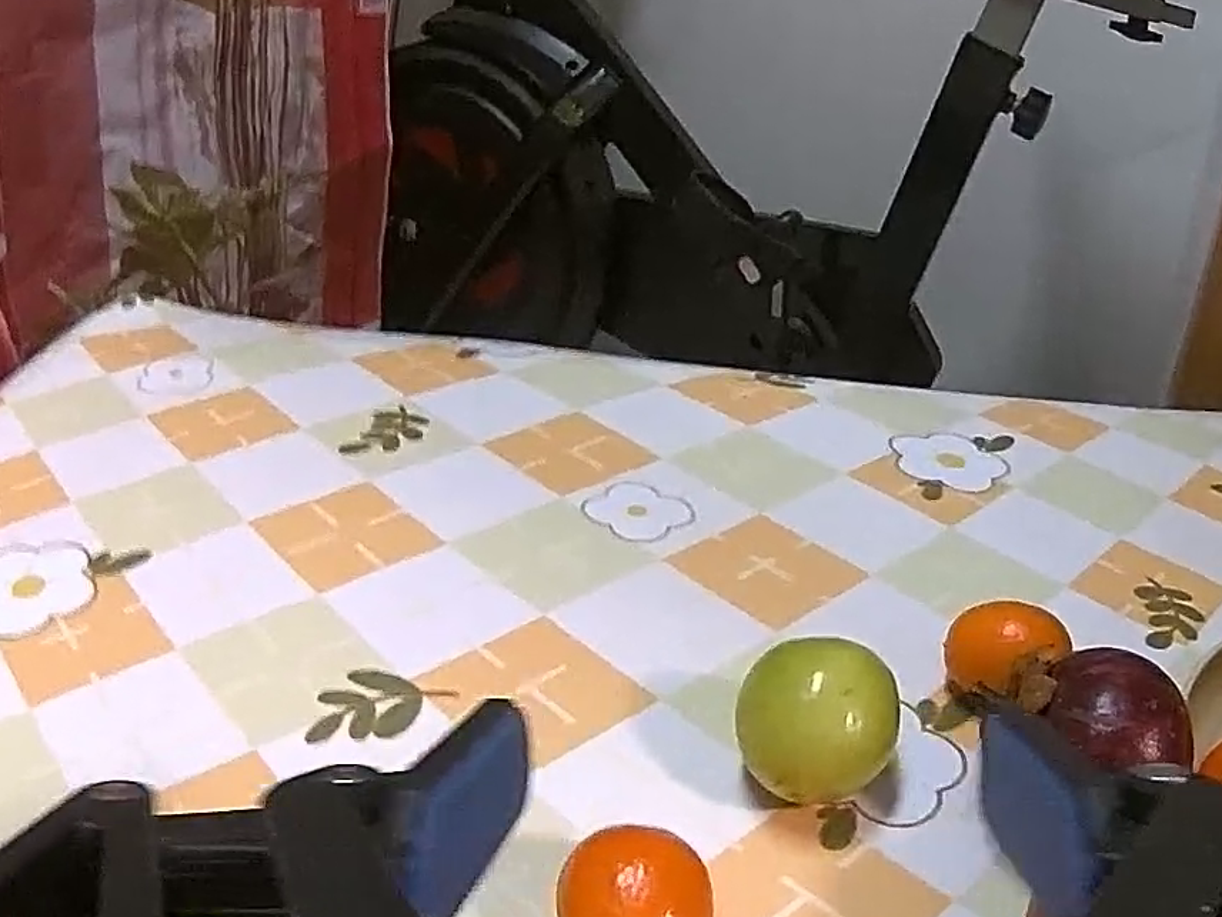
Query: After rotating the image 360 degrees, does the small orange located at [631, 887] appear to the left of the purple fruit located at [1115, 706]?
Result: yes
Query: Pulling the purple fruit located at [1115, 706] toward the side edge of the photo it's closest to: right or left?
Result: right
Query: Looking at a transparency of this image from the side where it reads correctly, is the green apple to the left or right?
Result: right
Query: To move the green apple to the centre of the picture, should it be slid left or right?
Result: left
